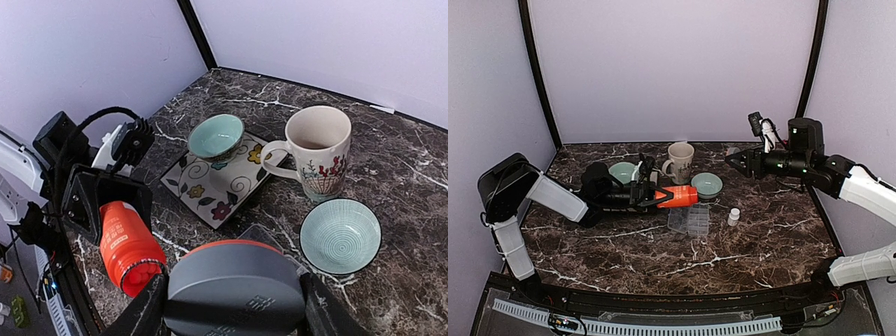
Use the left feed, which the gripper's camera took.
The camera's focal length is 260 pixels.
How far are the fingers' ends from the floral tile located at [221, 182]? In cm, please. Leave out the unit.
40.8
